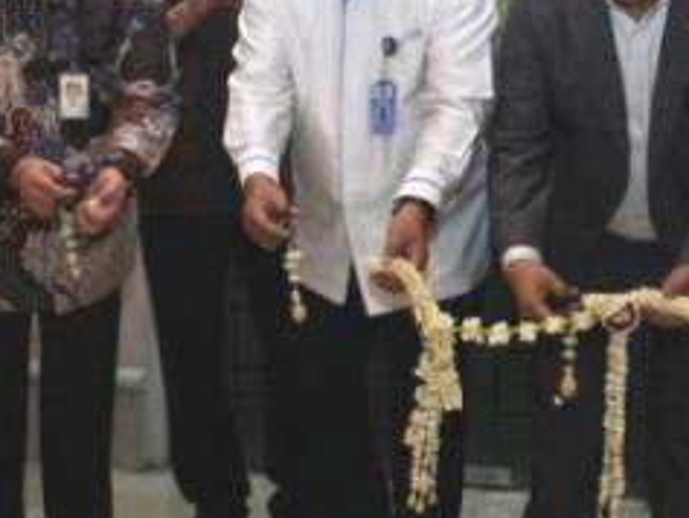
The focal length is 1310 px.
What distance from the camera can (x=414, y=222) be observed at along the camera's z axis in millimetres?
2152

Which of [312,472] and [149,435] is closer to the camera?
[312,472]

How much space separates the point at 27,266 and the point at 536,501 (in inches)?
40.3

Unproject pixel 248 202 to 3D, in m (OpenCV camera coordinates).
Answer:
(-0.17, -0.10, 2.28)

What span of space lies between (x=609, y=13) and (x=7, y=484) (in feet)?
4.64

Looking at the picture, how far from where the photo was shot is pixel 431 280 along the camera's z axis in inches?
90.1

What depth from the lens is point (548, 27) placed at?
2.23 meters

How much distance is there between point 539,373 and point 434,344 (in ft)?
1.08

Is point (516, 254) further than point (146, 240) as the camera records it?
No

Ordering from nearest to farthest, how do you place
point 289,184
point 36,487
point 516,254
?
point 516,254 < point 289,184 < point 36,487

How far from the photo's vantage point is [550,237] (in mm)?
2312

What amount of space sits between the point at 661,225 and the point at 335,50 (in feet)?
2.06

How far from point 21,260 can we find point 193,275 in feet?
1.76

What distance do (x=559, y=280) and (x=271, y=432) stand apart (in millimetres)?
1075

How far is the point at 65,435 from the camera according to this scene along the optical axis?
8.63 ft

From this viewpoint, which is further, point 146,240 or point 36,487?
point 36,487

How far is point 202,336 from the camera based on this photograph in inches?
116

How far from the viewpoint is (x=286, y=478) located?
2.97 m

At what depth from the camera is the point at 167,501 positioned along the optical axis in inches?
143

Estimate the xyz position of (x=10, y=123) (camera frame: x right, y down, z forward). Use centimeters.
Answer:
(-63, -26, 242)

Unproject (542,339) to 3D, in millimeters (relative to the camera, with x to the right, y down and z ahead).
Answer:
(347, 139, 2375)

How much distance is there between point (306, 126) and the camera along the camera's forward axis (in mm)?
2381

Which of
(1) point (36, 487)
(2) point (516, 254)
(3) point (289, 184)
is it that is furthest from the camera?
(1) point (36, 487)
